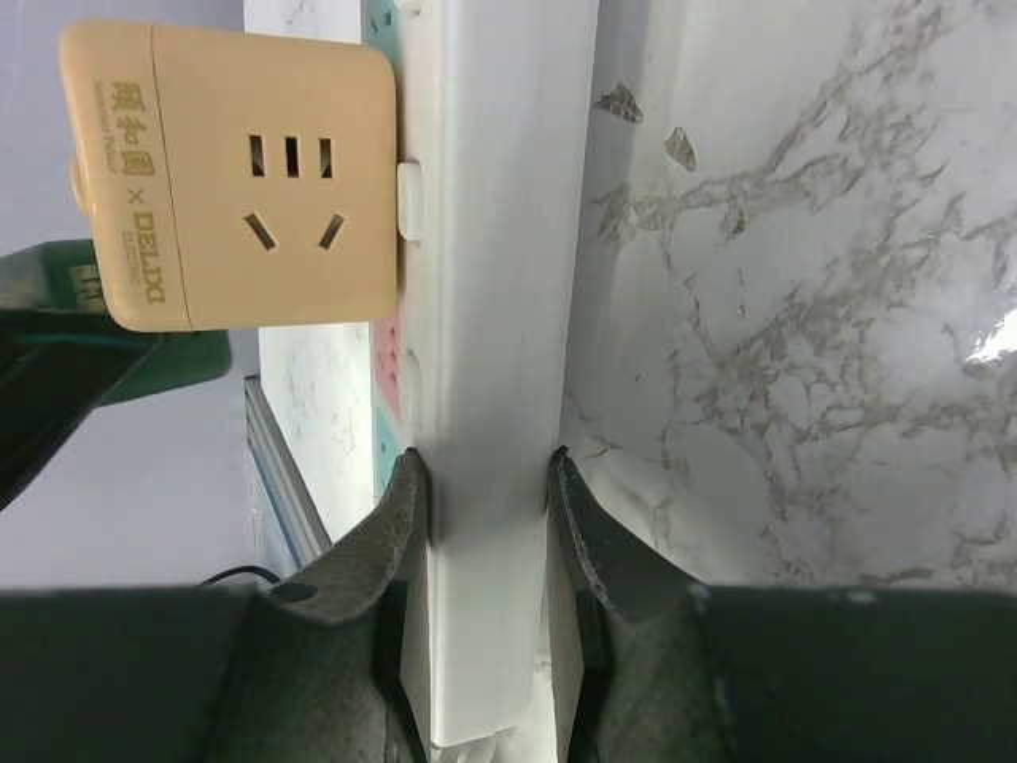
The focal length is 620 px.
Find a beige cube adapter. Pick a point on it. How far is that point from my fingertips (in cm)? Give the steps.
Where the fingertips would meet: at (497, 469), depth ≈ 14.9 cm
Beige cube adapter: at (231, 175), depth ≈ 11.5 cm
Ahead = object depth - fingertip depth = 11.5 - 14.9 = -3.4 cm
Right of the fingertips ≈ -4.9 cm
Down from the fingertips ≈ -5.9 cm
Total distance = sqrt(ahead^2 + right^2 + down^2) = sqrt((-3.4)^2 + (-4.9)^2 + (-5.9)^2) = 8.4 cm
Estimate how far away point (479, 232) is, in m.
0.112
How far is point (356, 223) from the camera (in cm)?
12.5
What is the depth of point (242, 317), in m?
0.125
